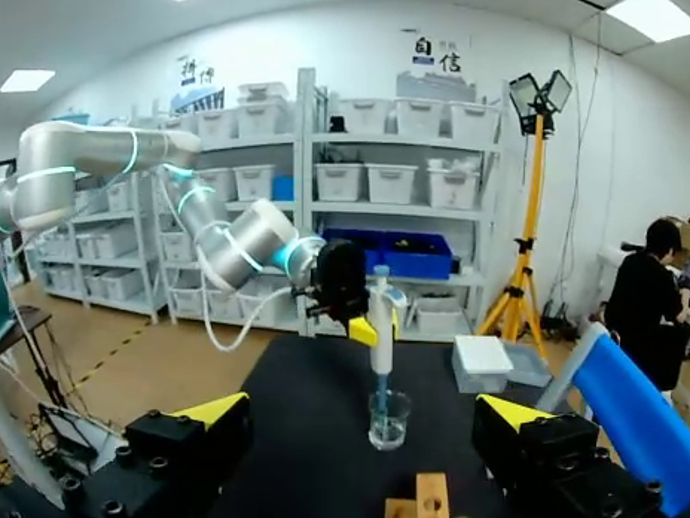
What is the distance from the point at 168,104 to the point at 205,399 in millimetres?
2505

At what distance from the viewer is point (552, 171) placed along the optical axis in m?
1.981

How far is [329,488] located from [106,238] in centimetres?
287.7

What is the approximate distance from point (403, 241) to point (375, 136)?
734mm

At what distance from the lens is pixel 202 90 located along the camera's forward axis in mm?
2249

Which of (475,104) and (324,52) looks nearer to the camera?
(475,104)

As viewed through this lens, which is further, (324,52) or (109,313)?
(109,313)

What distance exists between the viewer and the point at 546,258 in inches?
84.82

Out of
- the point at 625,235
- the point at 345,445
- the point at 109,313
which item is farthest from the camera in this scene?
the point at 109,313

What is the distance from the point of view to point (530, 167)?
6.605ft

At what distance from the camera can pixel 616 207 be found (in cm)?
193.5

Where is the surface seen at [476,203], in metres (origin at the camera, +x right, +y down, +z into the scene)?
(0.935, -0.416, 2.095)

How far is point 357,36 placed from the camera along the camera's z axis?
1.972m

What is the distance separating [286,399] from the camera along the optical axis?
1.825 feet

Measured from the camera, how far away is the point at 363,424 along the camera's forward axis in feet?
1.610

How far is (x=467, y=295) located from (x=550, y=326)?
800mm

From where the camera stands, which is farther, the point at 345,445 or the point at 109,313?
the point at 109,313

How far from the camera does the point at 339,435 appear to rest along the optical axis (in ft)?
1.532

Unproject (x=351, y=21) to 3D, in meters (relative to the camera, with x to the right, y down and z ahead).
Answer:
(0.016, -1.863, 1.938)

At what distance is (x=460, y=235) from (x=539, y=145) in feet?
3.265

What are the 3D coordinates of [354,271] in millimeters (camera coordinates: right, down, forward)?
(14, 18, 451)

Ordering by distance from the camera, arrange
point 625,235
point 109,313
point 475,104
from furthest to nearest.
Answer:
point 109,313, point 625,235, point 475,104

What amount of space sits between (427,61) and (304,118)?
42.58 inches
